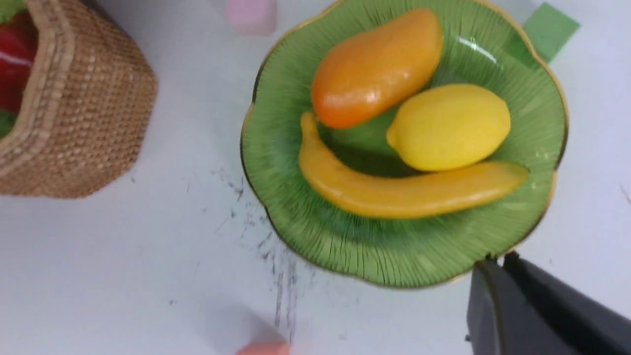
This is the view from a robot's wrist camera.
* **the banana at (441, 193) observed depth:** 32.4 centimetres
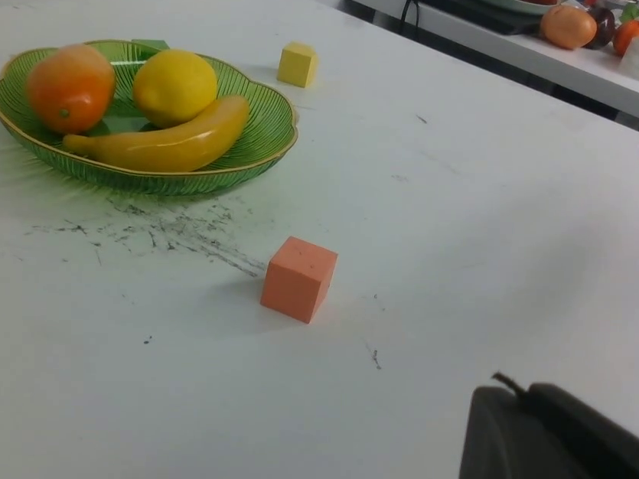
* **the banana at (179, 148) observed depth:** 53.8 centimetres
